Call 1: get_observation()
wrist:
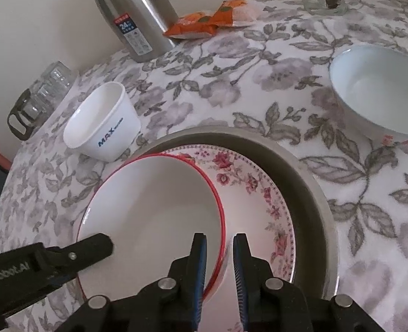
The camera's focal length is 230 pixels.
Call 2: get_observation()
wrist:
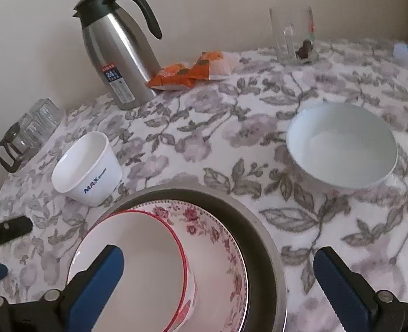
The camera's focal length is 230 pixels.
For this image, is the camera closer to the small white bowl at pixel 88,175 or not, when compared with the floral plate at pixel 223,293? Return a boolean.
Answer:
False
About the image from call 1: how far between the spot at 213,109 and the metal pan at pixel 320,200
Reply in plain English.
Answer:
The estimated distance from the metal pan at pixel 320,200 to the spot at 213,109 is 6.9 inches.
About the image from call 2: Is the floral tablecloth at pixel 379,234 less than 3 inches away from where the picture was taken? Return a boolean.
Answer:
False
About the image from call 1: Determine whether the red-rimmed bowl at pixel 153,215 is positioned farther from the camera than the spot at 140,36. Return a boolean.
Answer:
False
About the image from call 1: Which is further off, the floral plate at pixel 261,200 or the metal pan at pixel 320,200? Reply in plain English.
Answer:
When the floral plate at pixel 261,200 and the metal pan at pixel 320,200 are compared by camera distance, the farther is the floral plate.
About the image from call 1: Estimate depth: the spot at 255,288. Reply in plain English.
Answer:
Seen from the camera, the spot at 255,288 lies at a depth of 3.0 inches.
